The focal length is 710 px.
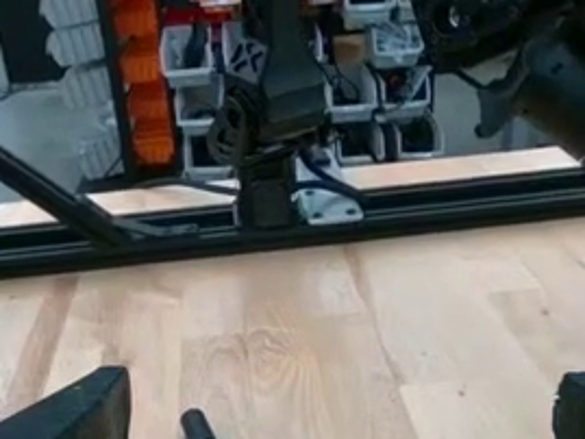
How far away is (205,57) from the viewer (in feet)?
7.882

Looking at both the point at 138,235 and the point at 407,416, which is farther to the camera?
the point at 138,235

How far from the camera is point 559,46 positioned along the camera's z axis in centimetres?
35.3

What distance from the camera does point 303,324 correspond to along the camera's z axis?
0.517 m

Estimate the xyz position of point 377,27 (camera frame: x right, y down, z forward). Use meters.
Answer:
(0.254, -0.578, 2.178)

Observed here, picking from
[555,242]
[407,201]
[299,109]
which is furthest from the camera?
[407,201]

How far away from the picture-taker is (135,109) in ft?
8.430

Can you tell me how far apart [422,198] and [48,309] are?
0.359 metres

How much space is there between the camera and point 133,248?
24.24 inches

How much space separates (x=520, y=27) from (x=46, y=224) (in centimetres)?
46.5

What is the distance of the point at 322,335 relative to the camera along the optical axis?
0.504m

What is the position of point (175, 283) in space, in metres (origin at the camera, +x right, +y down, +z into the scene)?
(-0.099, 0.055, 0.585)

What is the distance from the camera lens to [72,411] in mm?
83

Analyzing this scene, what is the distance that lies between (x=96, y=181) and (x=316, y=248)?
7.497ft

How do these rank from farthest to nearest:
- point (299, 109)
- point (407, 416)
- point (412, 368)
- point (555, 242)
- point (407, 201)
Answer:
1. point (407, 201)
2. point (555, 242)
3. point (299, 109)
4. point (412, 368)
5. point (407, 416)

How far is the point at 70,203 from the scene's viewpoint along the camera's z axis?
598 mm

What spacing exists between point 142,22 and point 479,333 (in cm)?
217.5

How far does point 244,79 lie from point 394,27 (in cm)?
172.3

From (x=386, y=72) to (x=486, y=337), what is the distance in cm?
187.1

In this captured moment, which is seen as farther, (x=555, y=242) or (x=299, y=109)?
(x=555, y=242)

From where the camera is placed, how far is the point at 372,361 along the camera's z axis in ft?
1.545

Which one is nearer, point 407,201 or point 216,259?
point 216,259

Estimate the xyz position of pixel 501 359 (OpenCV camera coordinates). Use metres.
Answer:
(0.139, 0.094, 0.466)
